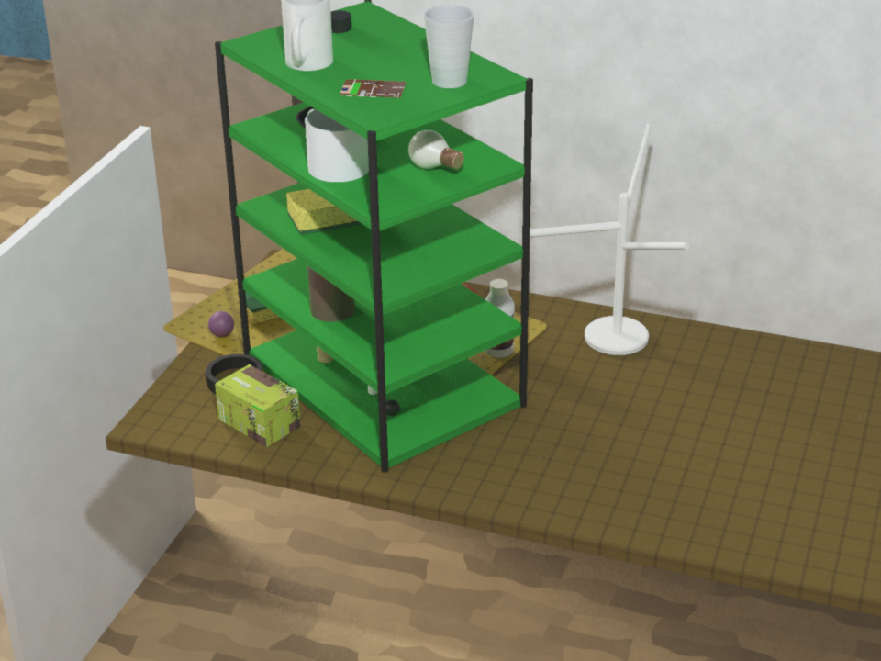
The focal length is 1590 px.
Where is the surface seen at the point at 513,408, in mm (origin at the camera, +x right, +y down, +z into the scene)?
(116, 123, 2529)

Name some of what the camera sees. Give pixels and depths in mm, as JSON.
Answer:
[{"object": "card", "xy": [373, 88], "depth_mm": 2216}, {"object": "ball", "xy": [221, 324], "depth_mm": 2693}]

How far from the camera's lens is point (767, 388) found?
2575 millimetres

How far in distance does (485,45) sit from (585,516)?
3.206ft

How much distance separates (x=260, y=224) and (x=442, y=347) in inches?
13.56

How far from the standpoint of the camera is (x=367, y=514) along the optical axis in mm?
3412

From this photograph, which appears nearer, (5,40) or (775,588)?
(775,588)

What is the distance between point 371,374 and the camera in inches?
92.52

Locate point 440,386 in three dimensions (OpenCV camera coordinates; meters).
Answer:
(-0.001, 0.090, 2.562)

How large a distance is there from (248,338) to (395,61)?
1.925 feet

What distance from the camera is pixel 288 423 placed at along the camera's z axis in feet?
8.13

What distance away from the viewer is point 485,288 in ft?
9.35

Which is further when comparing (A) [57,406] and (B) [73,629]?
(B) [73,629]

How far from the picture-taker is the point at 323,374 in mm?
2595

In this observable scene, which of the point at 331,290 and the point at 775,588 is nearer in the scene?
the point at 775,588

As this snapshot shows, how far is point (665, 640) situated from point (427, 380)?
85.5cm

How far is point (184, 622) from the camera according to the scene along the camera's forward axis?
3.14 meters

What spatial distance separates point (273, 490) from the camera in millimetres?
3486
